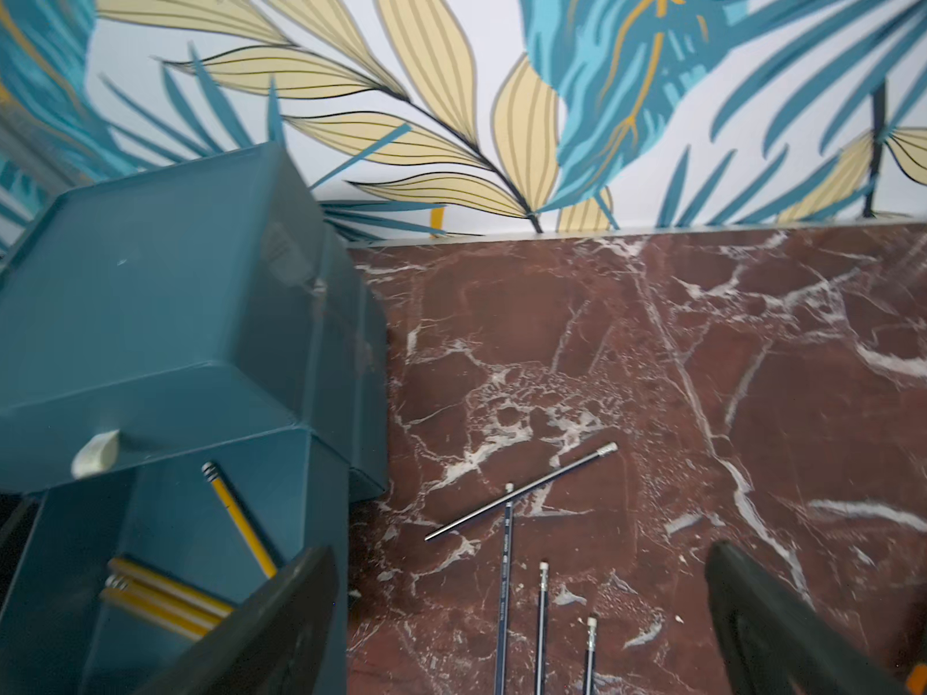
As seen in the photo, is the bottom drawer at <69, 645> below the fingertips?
yes
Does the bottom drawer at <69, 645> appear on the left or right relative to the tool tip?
left
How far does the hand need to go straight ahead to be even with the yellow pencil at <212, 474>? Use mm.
171 mm
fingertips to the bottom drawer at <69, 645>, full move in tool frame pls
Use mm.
294 mm left, 192 mm down, 81 mm forward
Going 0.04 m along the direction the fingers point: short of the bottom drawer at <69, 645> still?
yes
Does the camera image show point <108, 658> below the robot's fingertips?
yes
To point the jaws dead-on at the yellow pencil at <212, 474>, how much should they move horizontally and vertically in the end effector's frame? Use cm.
25 cm left, 14 cm down
